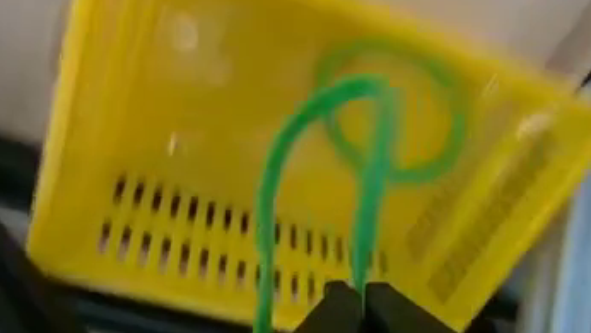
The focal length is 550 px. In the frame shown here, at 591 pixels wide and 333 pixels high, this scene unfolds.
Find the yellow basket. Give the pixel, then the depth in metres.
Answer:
[173, 86], 0.207 metres

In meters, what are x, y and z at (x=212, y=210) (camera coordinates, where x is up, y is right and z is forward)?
(-0.018, -0.034, 0.227)

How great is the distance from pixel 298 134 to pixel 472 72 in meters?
0.078

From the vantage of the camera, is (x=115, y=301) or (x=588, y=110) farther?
(x=115, y=301)

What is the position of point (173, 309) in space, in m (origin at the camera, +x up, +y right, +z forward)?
(-0.064, -0.054, 0.242)

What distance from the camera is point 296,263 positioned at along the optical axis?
0.226 meters

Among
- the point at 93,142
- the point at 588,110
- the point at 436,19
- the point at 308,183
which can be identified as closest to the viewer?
the point at 588,110

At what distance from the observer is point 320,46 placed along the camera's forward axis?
0.666ft

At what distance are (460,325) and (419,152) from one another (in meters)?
0.070

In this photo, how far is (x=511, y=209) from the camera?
0.191 metres

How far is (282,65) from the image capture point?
0.206 m

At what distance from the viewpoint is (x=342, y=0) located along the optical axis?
0.139m

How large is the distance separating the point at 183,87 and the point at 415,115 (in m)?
0.089

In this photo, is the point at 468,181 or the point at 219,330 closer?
the point at 468,181

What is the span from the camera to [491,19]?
0.206 metres

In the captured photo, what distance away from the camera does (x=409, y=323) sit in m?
0.084

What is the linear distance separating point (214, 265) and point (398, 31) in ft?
0.369

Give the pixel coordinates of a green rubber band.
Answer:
(362, 108)

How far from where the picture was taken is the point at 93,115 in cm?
17.2
